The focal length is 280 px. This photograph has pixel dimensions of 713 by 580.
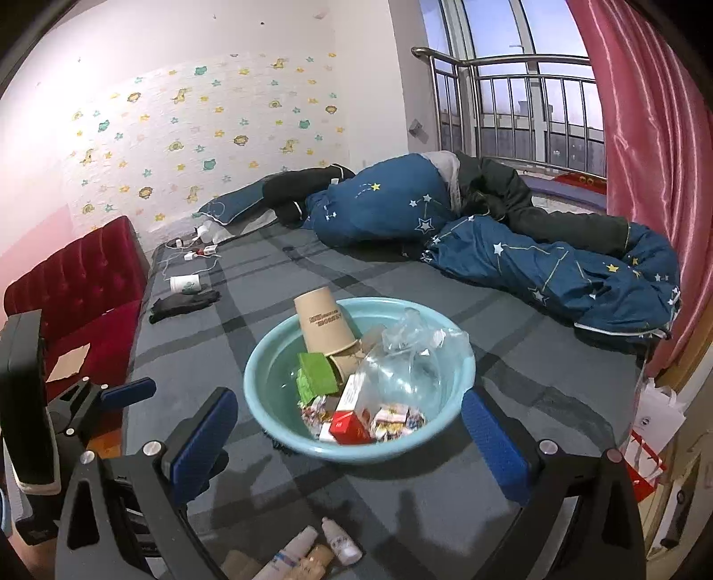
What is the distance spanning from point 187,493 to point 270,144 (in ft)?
6.532

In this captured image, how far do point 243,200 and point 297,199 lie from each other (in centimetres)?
30.5

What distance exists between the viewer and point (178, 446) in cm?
6.6

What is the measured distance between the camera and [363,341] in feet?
1.271

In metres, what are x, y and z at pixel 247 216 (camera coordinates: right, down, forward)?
(-0.538, -0.482, 1.291)

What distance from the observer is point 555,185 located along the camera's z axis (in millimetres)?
1004

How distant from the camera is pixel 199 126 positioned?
1249 mm

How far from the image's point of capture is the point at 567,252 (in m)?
0.412

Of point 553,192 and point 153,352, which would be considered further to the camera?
point 553,192

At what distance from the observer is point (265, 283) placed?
30.02 inches

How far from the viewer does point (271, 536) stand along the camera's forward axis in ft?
0.661

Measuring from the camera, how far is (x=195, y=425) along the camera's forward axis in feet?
0.256

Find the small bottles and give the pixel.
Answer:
(322,555)

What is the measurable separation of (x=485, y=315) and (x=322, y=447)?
0.431 metres

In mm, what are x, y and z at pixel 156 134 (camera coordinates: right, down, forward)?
(-1213, -1085, 1103)

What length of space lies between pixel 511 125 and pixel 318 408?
200.8 cm

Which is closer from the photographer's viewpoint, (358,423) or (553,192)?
(358,423)

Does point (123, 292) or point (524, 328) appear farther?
point (123, 292)
